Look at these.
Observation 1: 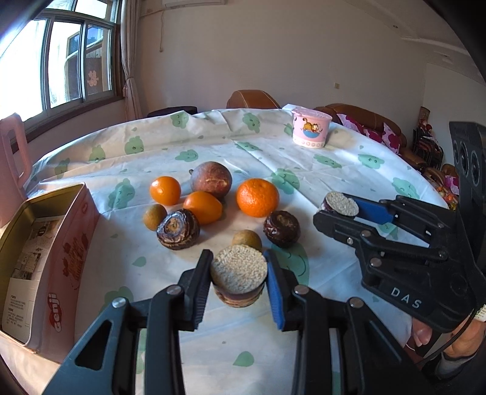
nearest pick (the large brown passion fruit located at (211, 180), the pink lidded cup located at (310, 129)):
The large brown passion fruit.
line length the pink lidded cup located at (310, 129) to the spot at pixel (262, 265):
38 centimetres.
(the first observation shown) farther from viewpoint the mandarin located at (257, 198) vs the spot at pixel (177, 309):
The mandarin located at (257, 198).
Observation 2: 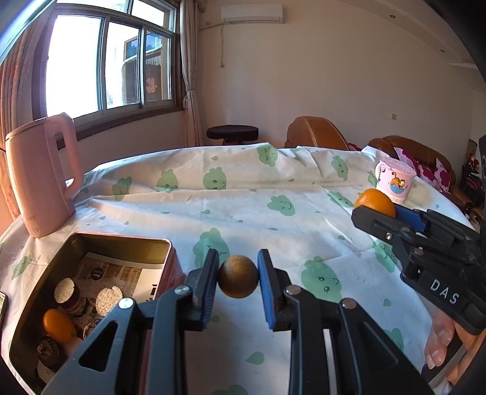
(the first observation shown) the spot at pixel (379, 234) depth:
18 centimetres.
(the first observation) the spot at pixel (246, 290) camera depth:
9 centimetres.
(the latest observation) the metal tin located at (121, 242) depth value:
17 centimetres.
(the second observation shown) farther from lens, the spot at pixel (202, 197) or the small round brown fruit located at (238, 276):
The spot at pixel (202, 197).
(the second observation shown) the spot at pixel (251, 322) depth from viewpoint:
14 centimetres.
